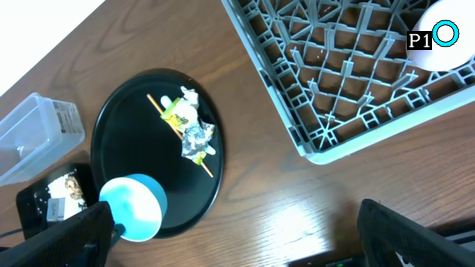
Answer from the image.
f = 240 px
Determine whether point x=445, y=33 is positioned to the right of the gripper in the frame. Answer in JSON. {"answer": true}
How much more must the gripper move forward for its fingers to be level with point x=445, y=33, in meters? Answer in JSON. {"answer_m": 0.205}
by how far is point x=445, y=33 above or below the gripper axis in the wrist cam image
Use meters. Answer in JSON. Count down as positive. {"down_m": -0.061}
